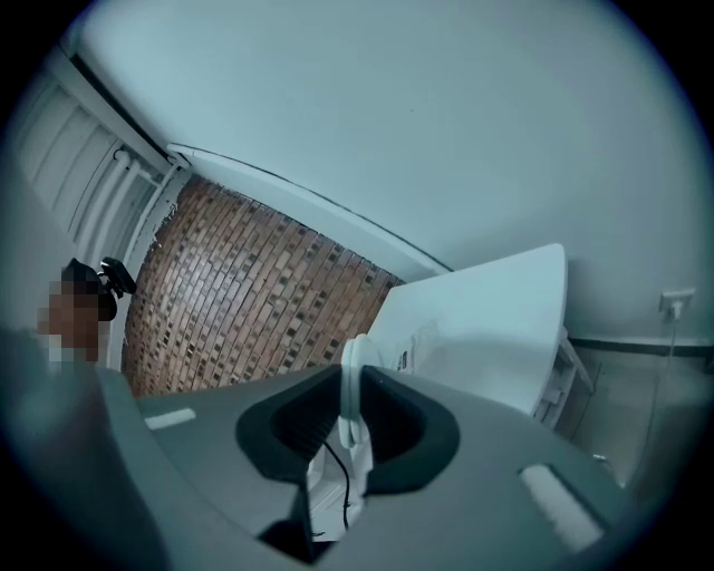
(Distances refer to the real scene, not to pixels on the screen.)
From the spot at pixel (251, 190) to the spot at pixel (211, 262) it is 51 cm.
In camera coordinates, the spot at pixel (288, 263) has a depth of 93 cm.
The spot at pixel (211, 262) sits 86 cm from the camera.
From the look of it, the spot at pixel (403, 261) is 73 cm from the camera.
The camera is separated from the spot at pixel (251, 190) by 78 cm.
